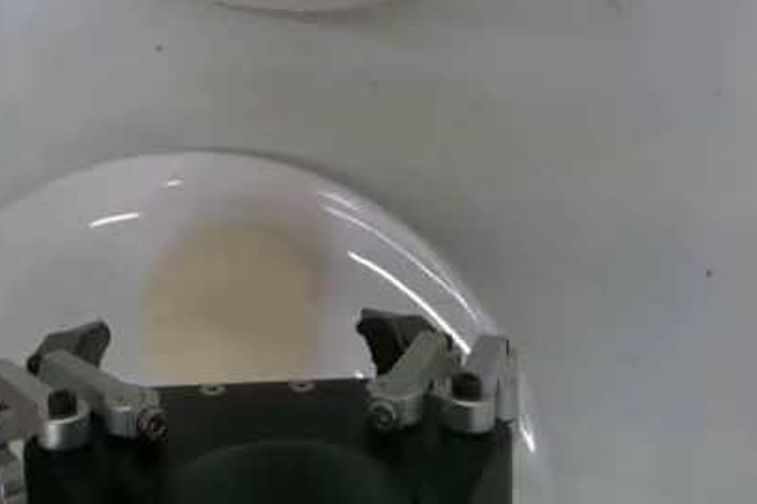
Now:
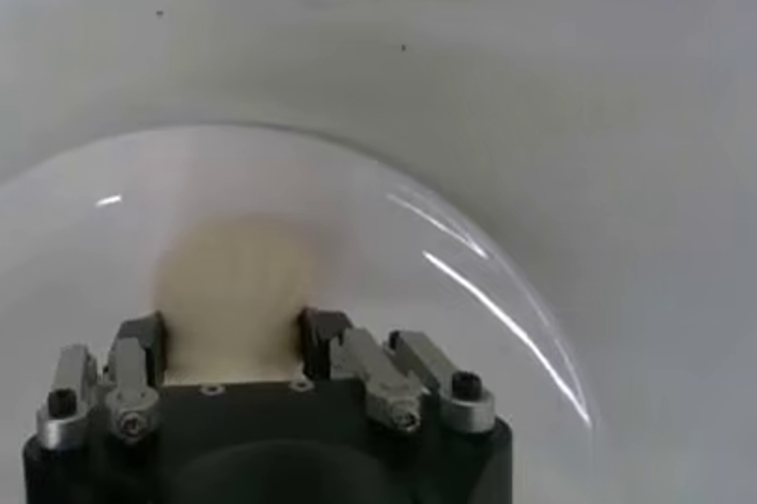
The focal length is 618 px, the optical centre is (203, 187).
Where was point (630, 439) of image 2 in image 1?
[570, 439]
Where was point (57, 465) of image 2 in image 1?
on the gripper
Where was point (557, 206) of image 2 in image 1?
[511, 229]
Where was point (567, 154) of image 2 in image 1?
[521, 182]
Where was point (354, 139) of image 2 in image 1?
[329, 165]
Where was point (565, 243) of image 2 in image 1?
[517, 262]
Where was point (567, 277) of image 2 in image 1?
[517, 292]
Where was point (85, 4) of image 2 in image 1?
[92, 41]
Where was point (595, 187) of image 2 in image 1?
[545, 212]
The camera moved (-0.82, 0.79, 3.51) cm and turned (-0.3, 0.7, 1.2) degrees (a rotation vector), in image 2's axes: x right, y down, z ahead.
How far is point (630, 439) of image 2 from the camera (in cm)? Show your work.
Same point in image 1: (570, 439)
Lens distortion: small
Without the rotation = (570, 439) rotated by (0.3, -0.7, -1.2) degrees = (564, 426)
Parallax in x = 564 − 630 = -66 px
Pixels from centre = 564 − 203 = 361 px
Depth = (focal length × move right − pixels from centre × move ahead) / parallax = (618 × (-0.82) − 361 × 3.51) / (-66) = (-506.76 − 1267.11) / (-66) = -1773.87 / (-66) = 26.9 cm
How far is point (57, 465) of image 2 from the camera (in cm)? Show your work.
Same point in image 1: it moves with the camera, so can't triangulate
Depth by eye ≈ 13.5 cm
